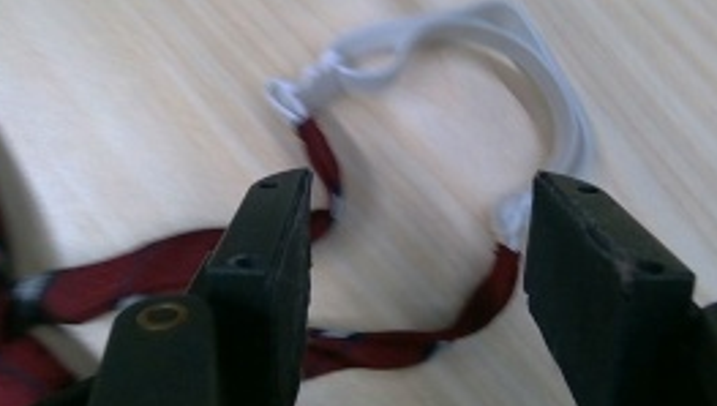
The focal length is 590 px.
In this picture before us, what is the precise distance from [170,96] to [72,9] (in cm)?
3.5

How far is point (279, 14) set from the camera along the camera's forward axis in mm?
153

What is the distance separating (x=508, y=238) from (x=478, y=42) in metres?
0.05

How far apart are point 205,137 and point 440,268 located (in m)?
0.07

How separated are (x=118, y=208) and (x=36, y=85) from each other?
1.53 inches

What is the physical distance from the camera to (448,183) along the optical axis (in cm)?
15.0

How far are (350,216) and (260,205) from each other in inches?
2.42

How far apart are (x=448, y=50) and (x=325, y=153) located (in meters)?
0.04

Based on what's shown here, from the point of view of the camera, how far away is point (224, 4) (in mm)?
152

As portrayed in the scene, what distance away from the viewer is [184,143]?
15.0 cm

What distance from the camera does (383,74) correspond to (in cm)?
15.2

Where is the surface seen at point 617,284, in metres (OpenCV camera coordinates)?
(0.031, 0.010, 0.071)

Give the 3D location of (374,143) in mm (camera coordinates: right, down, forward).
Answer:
(4, -15, 151)

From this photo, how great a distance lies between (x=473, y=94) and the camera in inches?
5.98

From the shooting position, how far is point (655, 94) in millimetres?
153

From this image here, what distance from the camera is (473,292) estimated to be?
0.487 feet

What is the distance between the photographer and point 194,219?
149mm

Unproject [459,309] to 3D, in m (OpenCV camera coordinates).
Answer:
(0.025, 0.026, 0.148)
